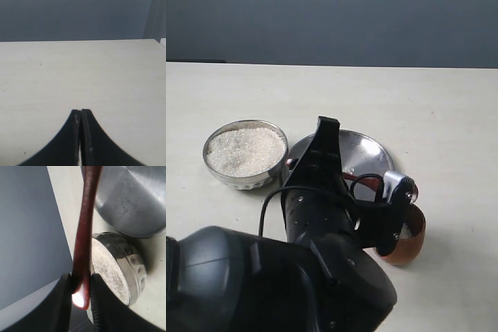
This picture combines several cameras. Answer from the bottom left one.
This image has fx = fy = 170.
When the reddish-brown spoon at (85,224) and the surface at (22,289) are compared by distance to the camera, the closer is the reddish-brown spoon at (85,224).
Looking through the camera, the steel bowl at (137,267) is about 24.8 centimeters away.
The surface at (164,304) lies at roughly 29.4 centimeters from the camera.
